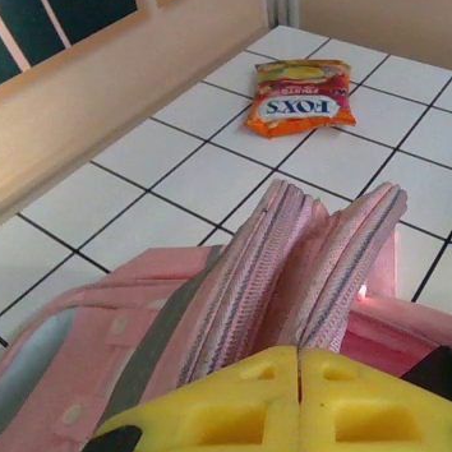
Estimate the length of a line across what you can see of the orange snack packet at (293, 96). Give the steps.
Real span ≈ 11.9 cm
Edge pixels: (253, 101), (348, 90)
Apparent span = sqrt((348 - 253)^2 + (101 - 90)^2) = 96 px
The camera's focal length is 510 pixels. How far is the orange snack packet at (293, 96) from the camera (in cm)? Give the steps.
Distance from the camera = focal length * real span / apparent span = 510 * 11.9 / 96 = 63.2 cm
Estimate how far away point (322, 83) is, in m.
0.63
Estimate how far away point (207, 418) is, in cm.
7.1
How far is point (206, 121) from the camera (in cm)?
63.9
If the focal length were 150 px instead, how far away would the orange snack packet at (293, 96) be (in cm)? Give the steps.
Distance from the camera = focal length * real span / apparent span = 150 * 11.9 / 96 = 18.6 cm
